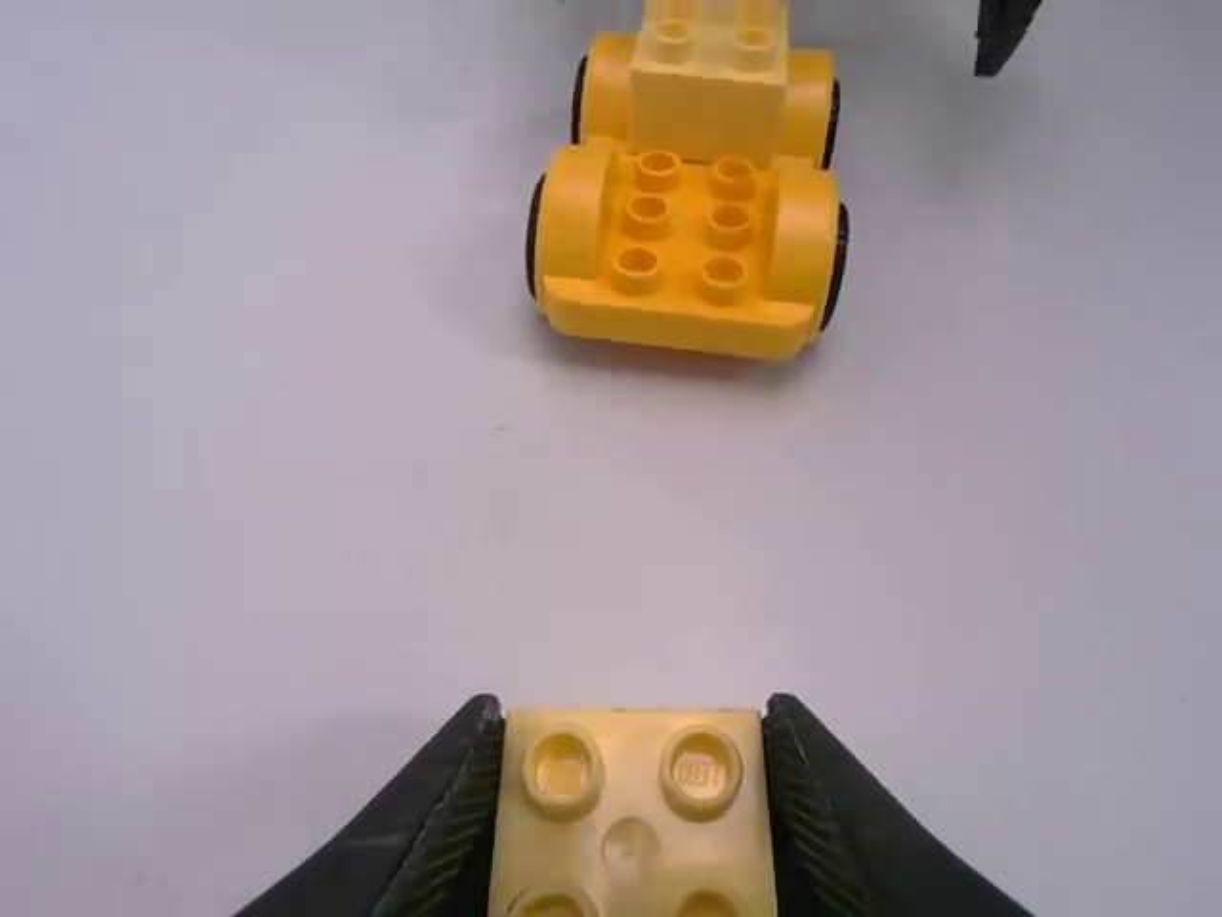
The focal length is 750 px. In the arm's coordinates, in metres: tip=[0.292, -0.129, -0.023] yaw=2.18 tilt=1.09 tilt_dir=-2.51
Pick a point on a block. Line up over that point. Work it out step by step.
Block: pixel (632, 839)
Going straight down, the gripper lands at: (631, 736)
Error right in the image ≈ 0.001 m
Error up in the image ≈ -0.013 m
Image right, in the arm's axes = (cos(yaw), sin(yaw)) = (cos(2.18), sin(2.18)) = (-0.572, 0.820)
Image up, in the arm's axes = (-sin(yaw), cos(yaw)) = (-0.820, -0.572)
Move = error right · image right + error up · image up = 0.001 · (-0.572, 0.820) + (-0.013) · (-0.820, -0.572) = (0.010, 0.008) m
New position = tip + move = (0.292, -0.129) + (0.010, 0.008) = (0.302, -0.121) m
Length of the move = √(0.010² + 0.008²) = 0.013 m
Lined up before moving (within 0.02 m)? 0.013 < 0.02, so yes
